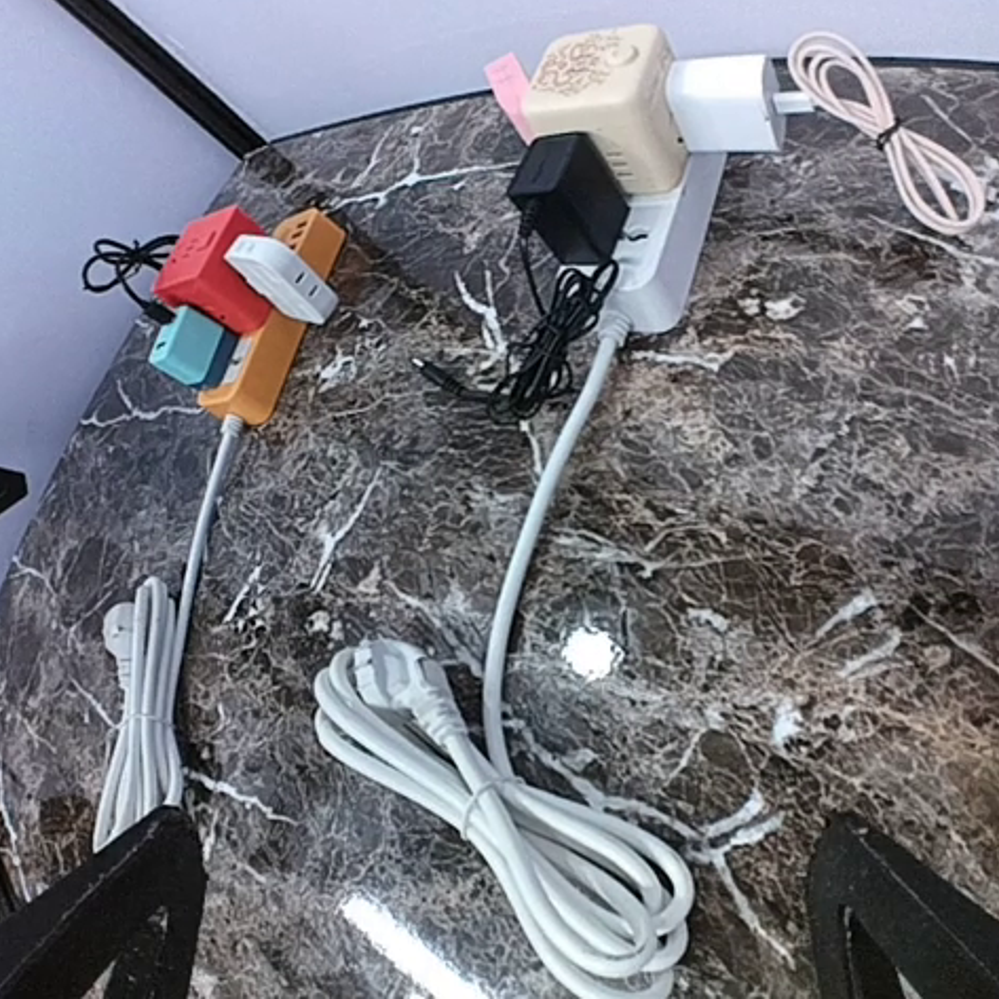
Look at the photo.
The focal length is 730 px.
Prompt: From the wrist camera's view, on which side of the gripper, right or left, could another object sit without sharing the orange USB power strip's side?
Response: Right.

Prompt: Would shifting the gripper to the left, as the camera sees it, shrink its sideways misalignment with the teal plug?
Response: Yes.

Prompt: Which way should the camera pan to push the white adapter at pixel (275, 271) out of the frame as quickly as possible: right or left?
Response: Right.

